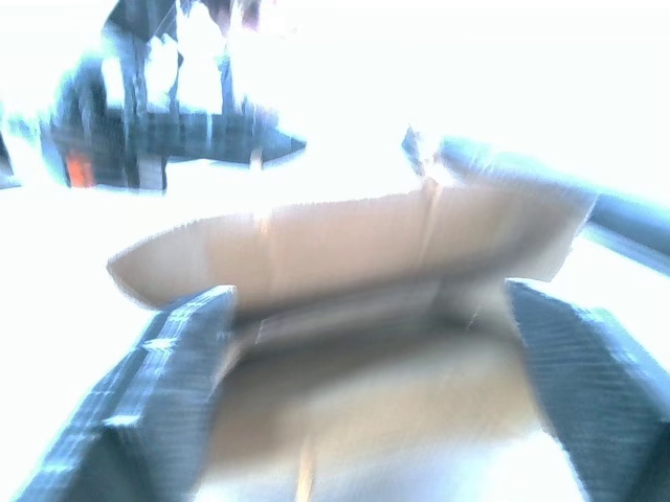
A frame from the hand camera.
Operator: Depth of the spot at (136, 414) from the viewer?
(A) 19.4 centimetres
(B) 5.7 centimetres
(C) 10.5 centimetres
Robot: (B) 5.7 centimetres
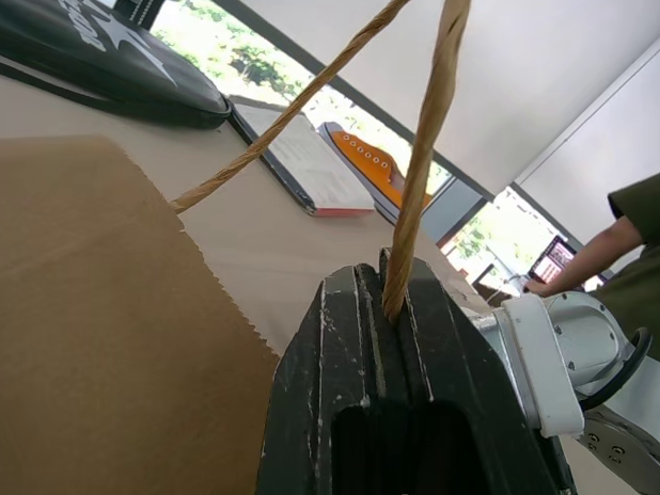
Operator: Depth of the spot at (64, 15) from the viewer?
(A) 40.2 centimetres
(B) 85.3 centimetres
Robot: (A) 40.2 centimetres
